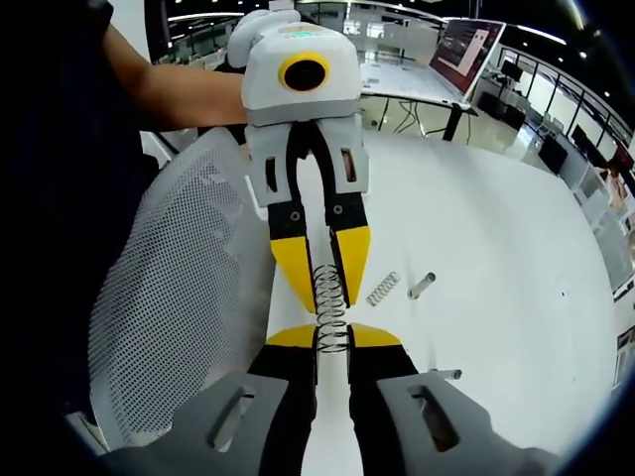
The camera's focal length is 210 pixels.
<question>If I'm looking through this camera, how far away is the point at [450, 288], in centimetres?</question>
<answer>Estimated at 26 centimetres.</answer>
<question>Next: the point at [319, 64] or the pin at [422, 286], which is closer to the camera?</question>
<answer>The point at [319, 64].</answer>
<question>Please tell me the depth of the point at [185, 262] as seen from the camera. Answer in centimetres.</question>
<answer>It's 18 centimetres away.</answer>
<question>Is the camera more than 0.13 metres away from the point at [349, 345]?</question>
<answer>Nope.</answer>
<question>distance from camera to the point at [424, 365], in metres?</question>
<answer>Around 0.20 metres.</answer>
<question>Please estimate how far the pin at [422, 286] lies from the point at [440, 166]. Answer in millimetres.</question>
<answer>I'd say 337 millimetres.</answer>
